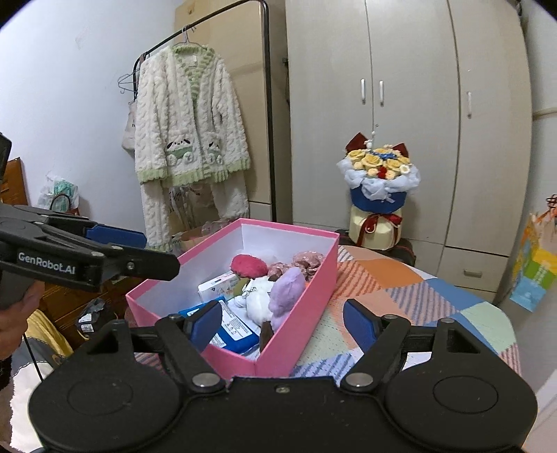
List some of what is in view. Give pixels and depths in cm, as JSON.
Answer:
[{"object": "pink box", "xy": [306, 309], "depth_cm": 31.6}, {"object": "flower bouquet", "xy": [377, 181], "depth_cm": 70.7}, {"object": "knitted cardigan", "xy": [188, 125], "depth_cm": 94.0}, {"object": "purple plush", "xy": [287, 291], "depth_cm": 30.7}, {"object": "white plush", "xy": [259, 301], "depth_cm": 35.6}, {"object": "patchwork tablecloth", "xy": [417, 299], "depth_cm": 43.5}]

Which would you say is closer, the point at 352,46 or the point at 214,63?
the point at 352,46

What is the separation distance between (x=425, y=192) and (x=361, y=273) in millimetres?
611

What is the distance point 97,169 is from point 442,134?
5.575 feet

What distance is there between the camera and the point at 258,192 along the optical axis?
135.4 cm

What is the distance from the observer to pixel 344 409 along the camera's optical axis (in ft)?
0.156

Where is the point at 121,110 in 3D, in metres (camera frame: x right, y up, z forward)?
(-0.945, 0.802, 1.155)

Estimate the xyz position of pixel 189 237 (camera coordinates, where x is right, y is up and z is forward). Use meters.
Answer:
(-0.486, 0.046, 1.305)

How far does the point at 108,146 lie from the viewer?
3.860 ft

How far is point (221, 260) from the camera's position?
0.469 m

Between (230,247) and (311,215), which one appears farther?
(311,215)

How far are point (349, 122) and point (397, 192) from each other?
37.7cm

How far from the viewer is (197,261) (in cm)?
40.8

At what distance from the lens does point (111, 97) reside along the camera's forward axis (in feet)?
3.493

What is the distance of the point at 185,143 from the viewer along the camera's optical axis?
0.950m

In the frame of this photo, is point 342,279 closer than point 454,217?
Yes

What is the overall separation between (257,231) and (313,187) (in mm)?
660

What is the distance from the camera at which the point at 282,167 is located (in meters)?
1.293
